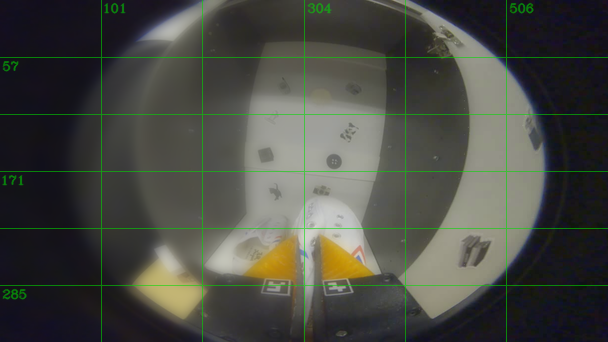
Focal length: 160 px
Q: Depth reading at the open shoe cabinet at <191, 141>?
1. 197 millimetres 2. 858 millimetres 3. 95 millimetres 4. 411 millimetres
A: 1
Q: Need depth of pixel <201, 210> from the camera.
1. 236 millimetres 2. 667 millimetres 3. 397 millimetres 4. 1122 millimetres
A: 1
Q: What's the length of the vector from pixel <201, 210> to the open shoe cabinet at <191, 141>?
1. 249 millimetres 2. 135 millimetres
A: 2
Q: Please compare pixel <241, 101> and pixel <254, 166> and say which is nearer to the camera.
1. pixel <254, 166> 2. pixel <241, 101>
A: 2
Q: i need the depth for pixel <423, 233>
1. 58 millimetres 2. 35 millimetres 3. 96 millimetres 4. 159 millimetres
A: 4
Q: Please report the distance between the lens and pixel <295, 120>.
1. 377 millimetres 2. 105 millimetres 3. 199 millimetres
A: 1
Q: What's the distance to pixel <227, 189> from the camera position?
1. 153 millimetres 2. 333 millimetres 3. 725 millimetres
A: 2
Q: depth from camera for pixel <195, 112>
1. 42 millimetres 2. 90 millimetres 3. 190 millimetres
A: 3
